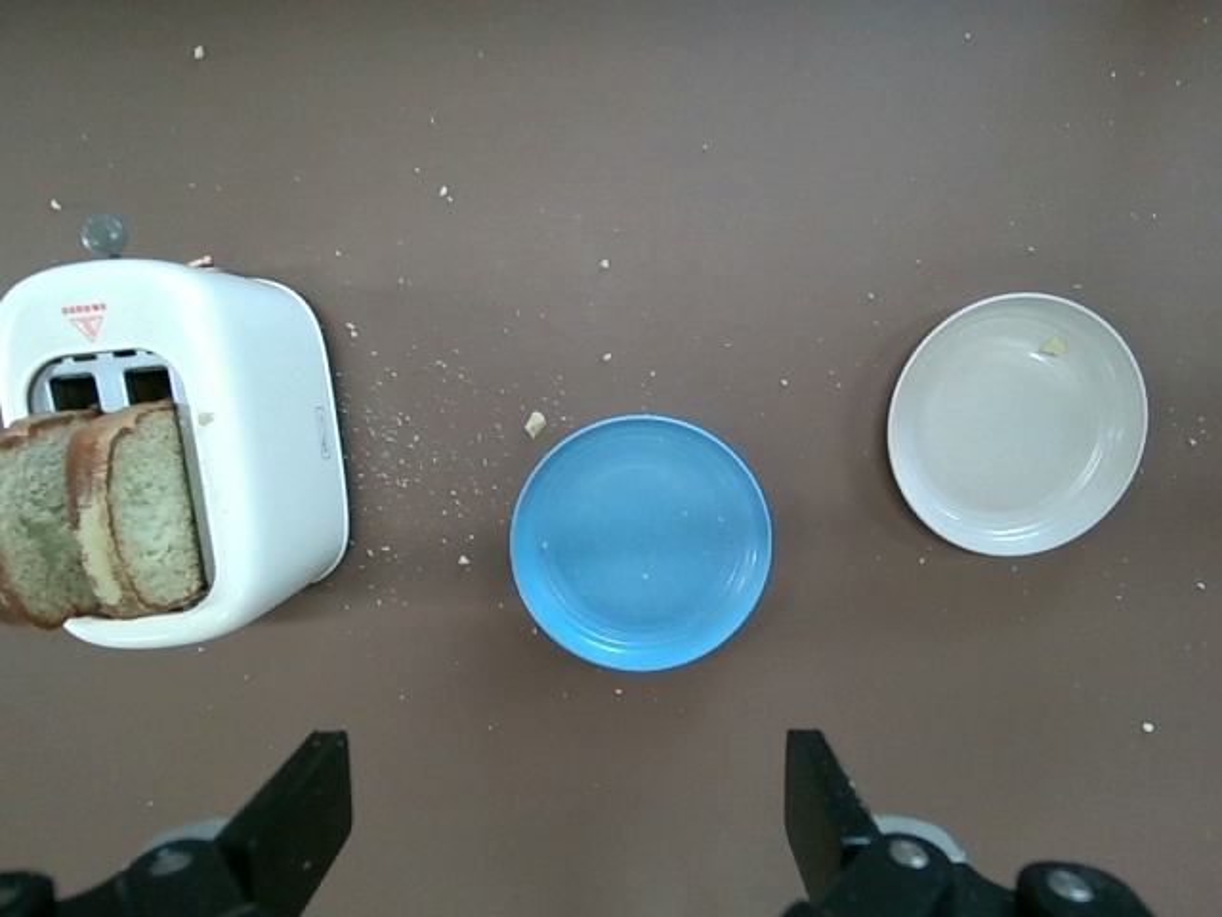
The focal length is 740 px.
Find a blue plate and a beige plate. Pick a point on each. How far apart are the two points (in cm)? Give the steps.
Blue plate: pixel (642, 543), depth ≈ 57.8 cm
Beige plate: pixel (1018, 426), depth ≈ 56.4 cm
Difference across the image ≈ 30.2 cm
Depth difference = 57.8 − 56.4 = 1.4 cm
Distance = √(difference across the image² + depth difference²) = √(30.2² + 1.4²) = 30.2 cm
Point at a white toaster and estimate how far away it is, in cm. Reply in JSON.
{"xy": [260, 440], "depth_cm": 43.7}
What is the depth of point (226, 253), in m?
0.55
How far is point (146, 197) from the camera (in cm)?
54.6
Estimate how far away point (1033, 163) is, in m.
0.55
